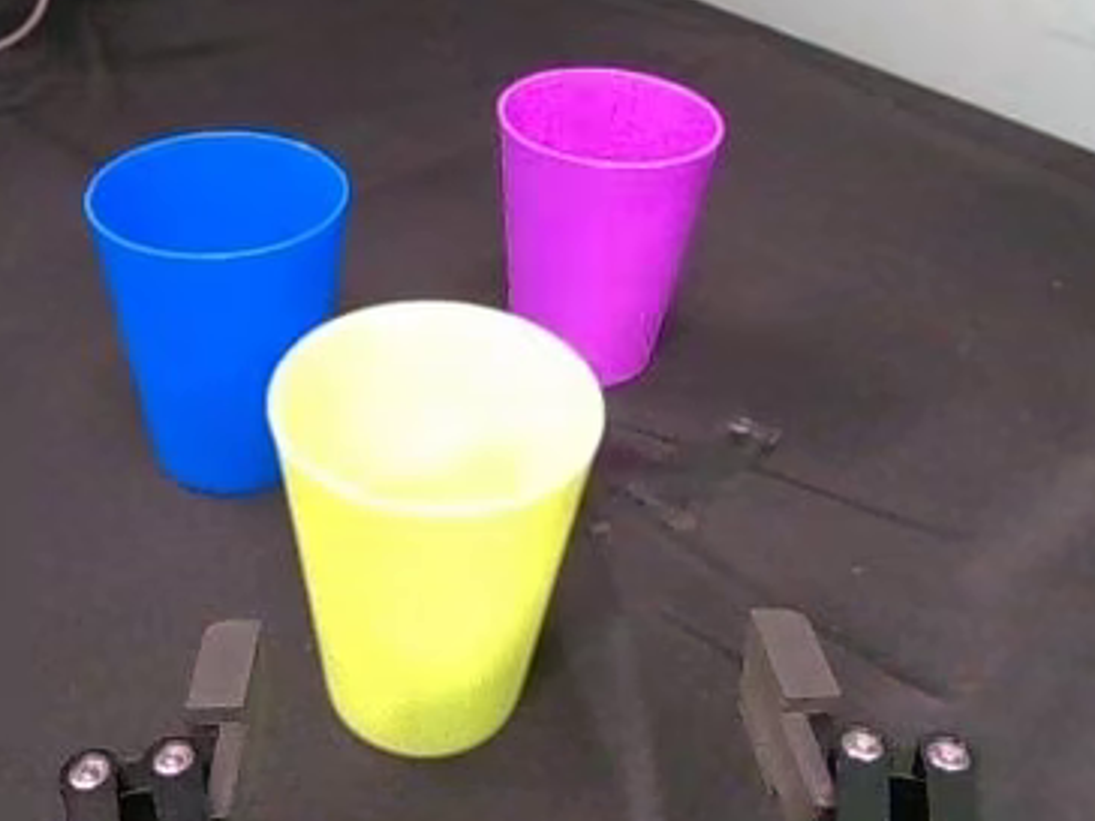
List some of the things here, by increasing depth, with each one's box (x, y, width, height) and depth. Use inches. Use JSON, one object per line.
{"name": "yellow cup", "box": [268, 301, 337, 457], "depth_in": 10.1}
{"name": "purple cup", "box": [496, 69, 229, 316], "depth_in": 12.2}
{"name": "blue cup", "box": [84, 132, 265, 361], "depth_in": 13.1}

